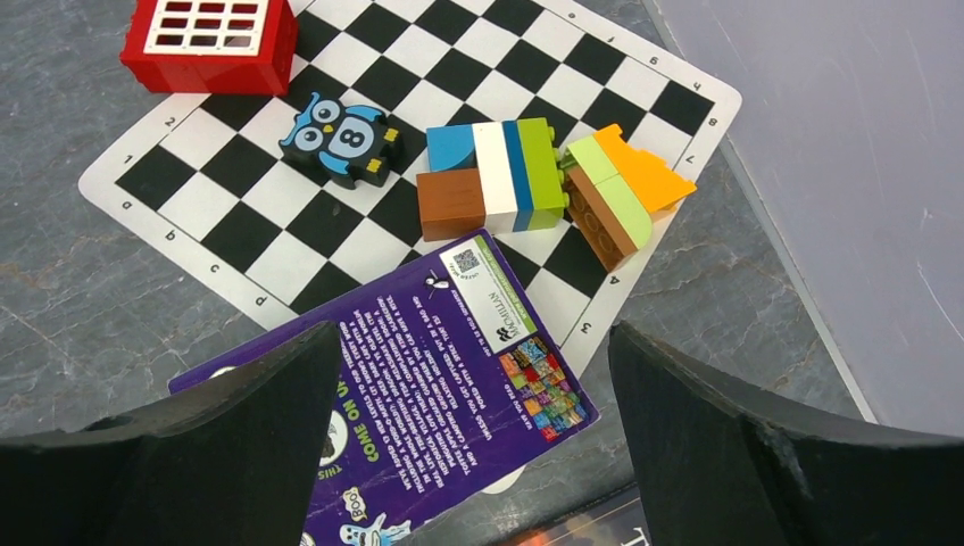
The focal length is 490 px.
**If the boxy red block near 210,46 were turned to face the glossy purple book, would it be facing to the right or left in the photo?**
right

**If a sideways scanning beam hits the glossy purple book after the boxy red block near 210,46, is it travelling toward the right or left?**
right

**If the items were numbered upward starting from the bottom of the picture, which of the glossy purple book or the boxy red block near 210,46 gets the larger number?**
the boxy red block

